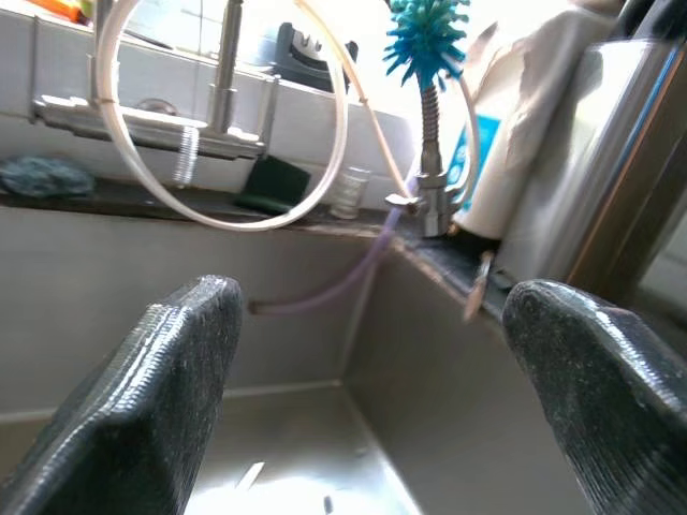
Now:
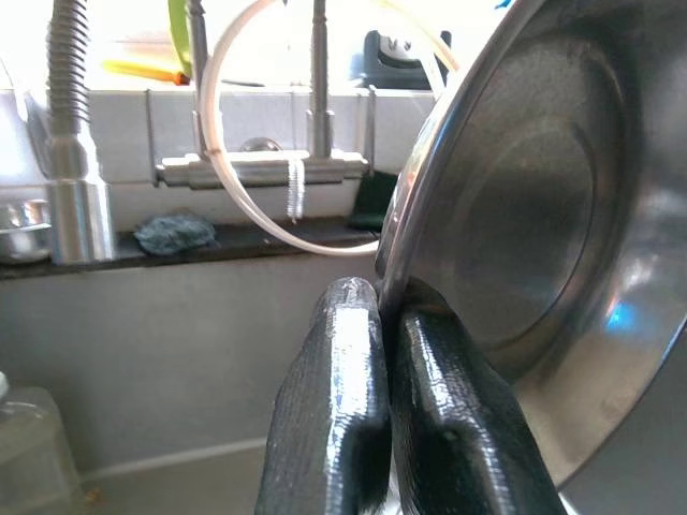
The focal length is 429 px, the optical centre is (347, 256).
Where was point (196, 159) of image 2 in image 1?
[84, 104]
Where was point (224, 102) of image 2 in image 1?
[125, 53]
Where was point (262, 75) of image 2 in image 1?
[170, 37]
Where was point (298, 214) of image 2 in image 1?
[187, 181]
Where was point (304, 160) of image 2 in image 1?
[200, 130]
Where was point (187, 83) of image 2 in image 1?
[84, 22]
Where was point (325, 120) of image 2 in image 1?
[227, 96]
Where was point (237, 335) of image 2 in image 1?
[103, 293]
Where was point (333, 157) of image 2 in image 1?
[230, 133]
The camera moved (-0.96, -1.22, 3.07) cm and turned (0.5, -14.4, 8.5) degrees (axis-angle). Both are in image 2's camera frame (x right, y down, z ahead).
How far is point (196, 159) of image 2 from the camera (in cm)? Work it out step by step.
Same point in image 1: (84, 104)
Lens distortion: small
With the camera's turn undone = (84, 104) rotated by (-0.5, 14.4, -8.5) degrees = (199, 153)
Parallax in y = 153 - 159 = -6 px, too small to triangulate
Depth by eye ≈ 36.0 cm
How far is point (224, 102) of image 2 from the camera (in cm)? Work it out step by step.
Same point in image 1: (125, 53)
Lens distortion: small
With the camera's turn undone = (125, 53) rotated by (-0.5, 14.4, -8.5) degrees = (225, 101)
Parallax in x = 225 - 224 = 1 px, too small to triangulate
Depth by eye ≈ 39.0 cm
